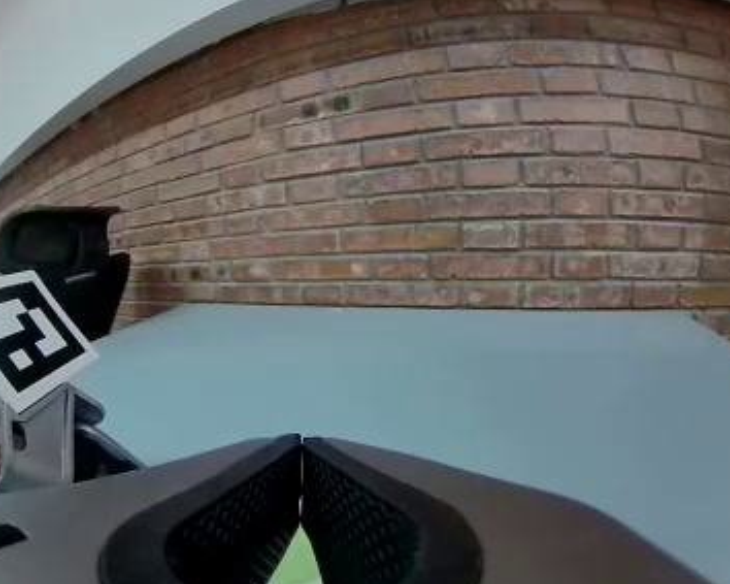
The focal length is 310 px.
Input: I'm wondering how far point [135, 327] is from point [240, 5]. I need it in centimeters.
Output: About 73.6 centimeters.
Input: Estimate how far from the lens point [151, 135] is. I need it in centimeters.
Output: About 68.4 centimeters.
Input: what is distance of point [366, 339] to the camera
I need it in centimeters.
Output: About 51.6 centimeters.
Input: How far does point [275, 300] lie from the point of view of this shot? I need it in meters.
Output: About 0.717 meters.
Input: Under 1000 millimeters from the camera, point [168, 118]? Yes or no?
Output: Yes.
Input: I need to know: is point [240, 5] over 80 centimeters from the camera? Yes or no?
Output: No.
